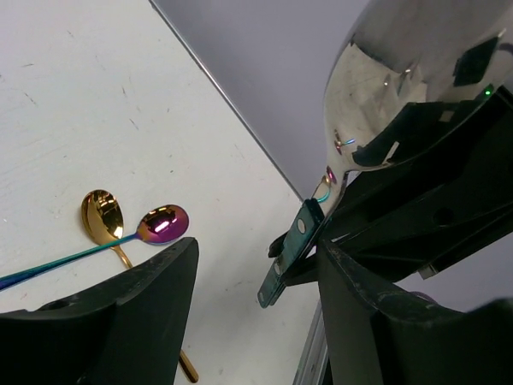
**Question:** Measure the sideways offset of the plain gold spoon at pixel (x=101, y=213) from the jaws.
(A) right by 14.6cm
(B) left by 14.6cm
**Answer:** B

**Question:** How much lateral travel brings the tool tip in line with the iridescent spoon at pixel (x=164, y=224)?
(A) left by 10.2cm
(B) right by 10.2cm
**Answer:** A

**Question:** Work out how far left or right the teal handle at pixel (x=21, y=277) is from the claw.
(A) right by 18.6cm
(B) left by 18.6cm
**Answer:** B

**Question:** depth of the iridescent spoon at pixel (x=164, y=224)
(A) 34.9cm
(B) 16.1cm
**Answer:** A

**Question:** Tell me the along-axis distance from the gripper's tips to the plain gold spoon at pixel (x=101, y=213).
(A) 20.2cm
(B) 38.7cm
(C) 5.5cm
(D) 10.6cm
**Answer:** D

